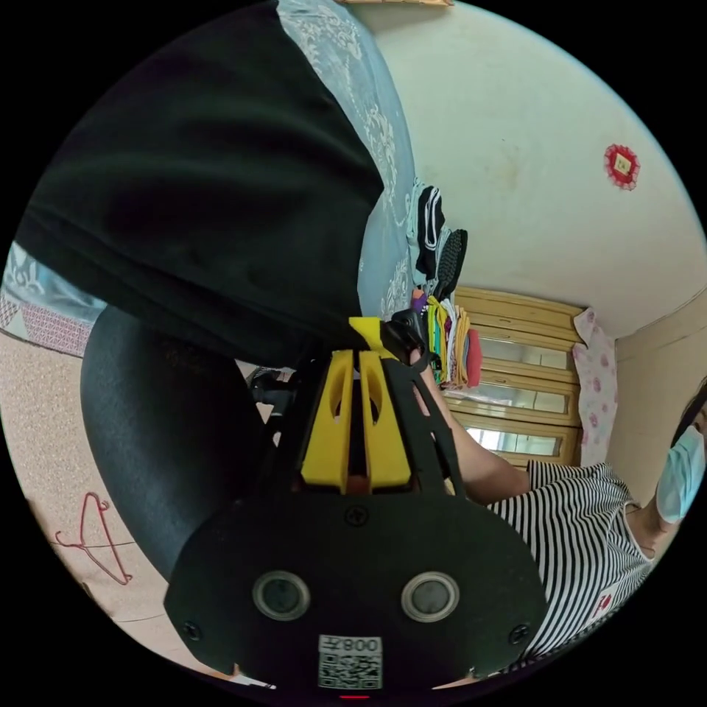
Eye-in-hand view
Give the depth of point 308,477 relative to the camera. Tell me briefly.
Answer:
Point 308,477 is at a depth of 61 mm.
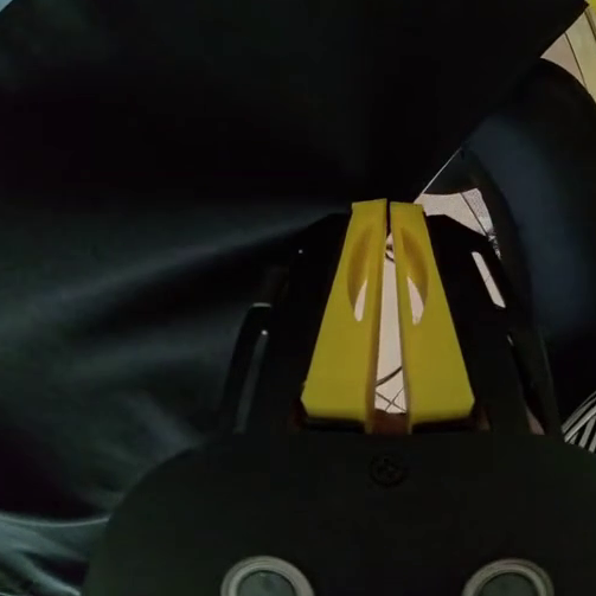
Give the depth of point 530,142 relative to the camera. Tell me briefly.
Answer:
Point 530,142 is at a depth of 304 mm.
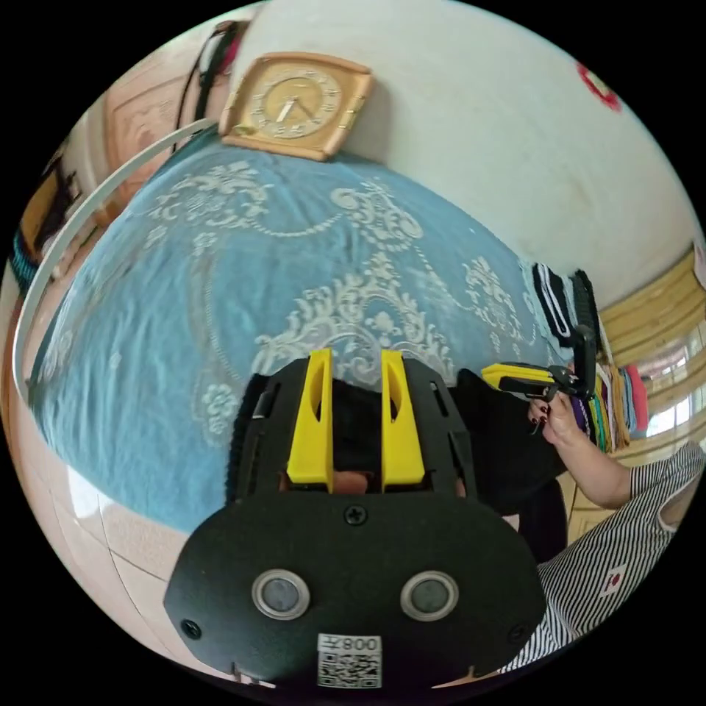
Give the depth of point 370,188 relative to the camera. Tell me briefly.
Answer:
Point 370,188 is at a depth of 620 mm.
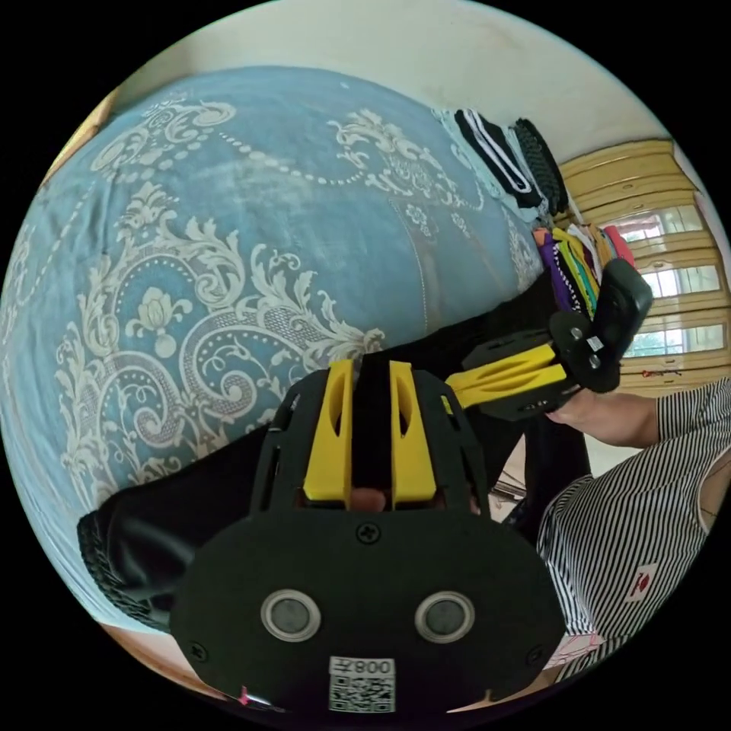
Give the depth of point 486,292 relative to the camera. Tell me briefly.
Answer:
Point 486,292 is at a depth of 432 mm.
